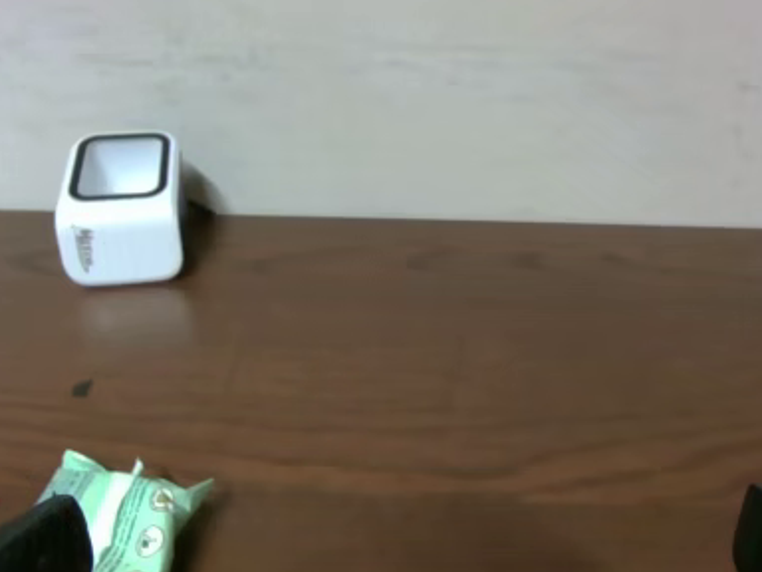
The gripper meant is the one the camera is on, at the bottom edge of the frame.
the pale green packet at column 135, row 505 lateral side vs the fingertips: left
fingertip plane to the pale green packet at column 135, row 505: 13.5 cm
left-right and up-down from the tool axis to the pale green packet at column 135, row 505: left 11.0 cm, then down 11.1 cm
